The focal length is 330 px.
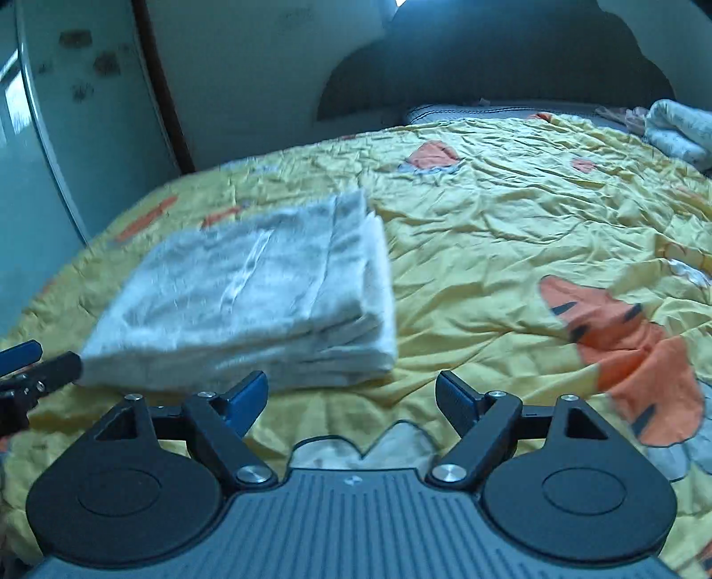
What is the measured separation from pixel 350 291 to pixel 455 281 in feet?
0.291

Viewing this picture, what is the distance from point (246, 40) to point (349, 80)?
0.542 meters

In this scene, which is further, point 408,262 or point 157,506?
point 408,262

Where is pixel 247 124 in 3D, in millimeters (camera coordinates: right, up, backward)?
(-520, 849, -1385)

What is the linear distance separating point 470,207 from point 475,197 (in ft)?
0.084

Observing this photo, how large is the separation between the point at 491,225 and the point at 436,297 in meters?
0.129

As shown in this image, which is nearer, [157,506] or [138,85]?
[157,506]

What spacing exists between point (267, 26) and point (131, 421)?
165.6cm

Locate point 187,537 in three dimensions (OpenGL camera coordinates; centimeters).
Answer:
(-2.7, -3.8, -3.8)

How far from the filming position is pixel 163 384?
0.659 ft

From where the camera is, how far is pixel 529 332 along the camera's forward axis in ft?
0.644

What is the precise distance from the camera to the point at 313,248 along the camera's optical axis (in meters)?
0.291

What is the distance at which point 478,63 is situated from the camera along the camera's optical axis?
43.83 inches

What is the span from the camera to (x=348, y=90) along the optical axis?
4.129 ft

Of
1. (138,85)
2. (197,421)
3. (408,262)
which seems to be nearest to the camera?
(197,421)

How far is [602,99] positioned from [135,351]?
1976 mm

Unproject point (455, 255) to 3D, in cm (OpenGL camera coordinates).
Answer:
(8.8, 4.0, -28.1)

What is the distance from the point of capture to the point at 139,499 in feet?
0.142

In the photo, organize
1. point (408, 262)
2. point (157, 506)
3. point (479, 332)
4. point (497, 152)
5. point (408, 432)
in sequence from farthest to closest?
point (497, 152)
point (408, 262)
point (479, 332)
point (408, 432)
point (157, 506)

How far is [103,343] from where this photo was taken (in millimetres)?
235

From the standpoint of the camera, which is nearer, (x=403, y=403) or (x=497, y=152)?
(x=403, y=403)

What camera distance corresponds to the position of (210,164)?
151.1cm

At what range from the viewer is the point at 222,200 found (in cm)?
55.3
